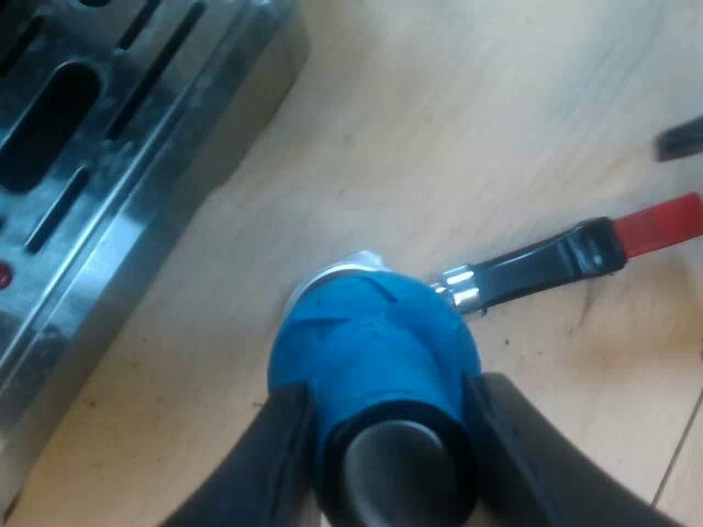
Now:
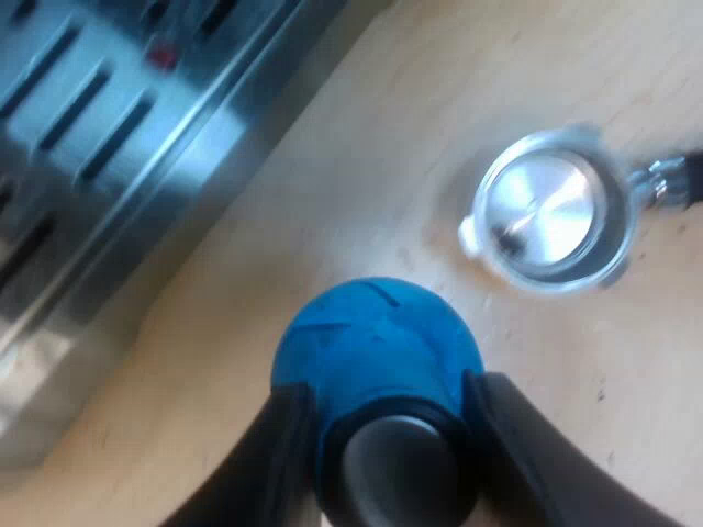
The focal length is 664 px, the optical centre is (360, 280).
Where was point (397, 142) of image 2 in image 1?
[232, 309]
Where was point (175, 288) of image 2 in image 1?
[38, 480]
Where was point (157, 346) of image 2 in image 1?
out of view
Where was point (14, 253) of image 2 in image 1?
out of view
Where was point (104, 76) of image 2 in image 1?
out of view
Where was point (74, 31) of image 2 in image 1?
out of view
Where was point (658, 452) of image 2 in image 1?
out of view
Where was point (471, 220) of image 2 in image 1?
hidden
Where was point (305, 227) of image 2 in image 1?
[156, 401]
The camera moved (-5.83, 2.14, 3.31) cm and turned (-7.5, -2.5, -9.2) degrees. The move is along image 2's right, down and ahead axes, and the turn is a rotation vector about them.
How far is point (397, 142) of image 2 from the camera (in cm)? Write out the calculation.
In image 1: (232, 309)
Lens distortion: small
With the camera's turn undone = (232, 309) rotated by (7.5, 2.5, 9.2) degrees = (265, 204)
Shift in x = 265 - 397 = -132 px
Pixels from centre = 265 - 360 = -95 px
Depth = (focal length * move right - pixels from centre * move ahead) / shift = (664 * (-5.83) - (-95) * 3.31) / (-132) = (-3871.12 - (-314.45)) / (-132) = -3556.67 / (-132) = 26.9 cm
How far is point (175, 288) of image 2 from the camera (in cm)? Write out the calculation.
In image 1: (38, 480)
Lens distortion: small
With the camera's turn undone = (38, 480) rotated by (7.5, 2.5, 9.2) degrees = (61, 337)
Shift in x = 61 - 175 = -114 px
Pixels from centre = 61 - 360 = -299 px
Depth = (focal length * move right - pixels from centre * move ahead) / shift = (664 * (-5.83) - (-299) * 3.31) / (-114) = (-3871.12 - (-989.69)) / (-114) = -2881.43 / (-114) = 25.3 cm
